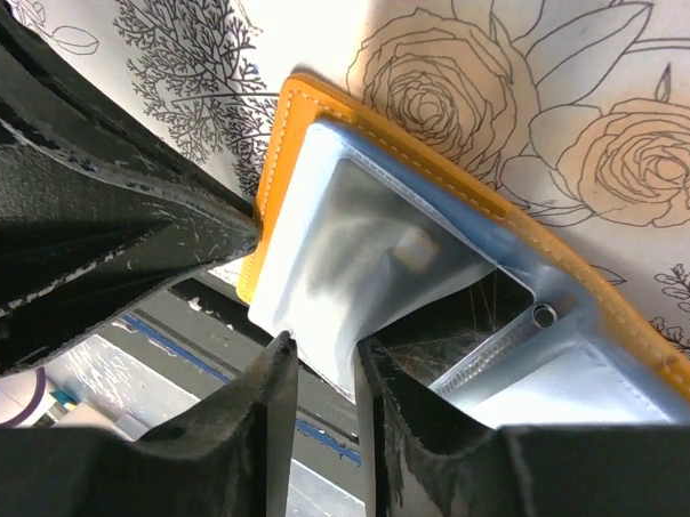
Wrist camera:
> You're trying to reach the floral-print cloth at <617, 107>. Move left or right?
right
